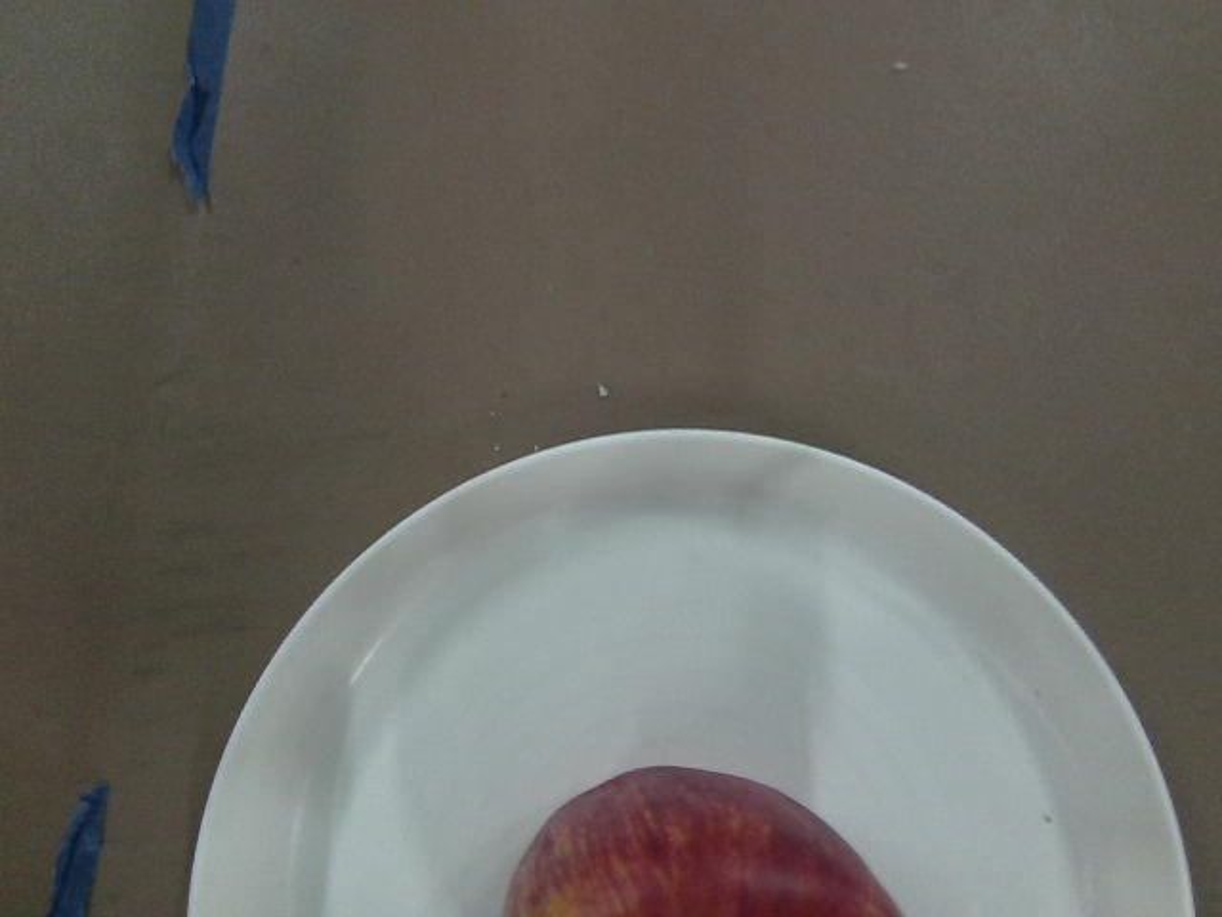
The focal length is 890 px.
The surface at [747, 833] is 5.6 centimeters above the table.
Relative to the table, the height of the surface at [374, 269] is 0.0 centimeters.
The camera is 19.0 centimeters above the table.
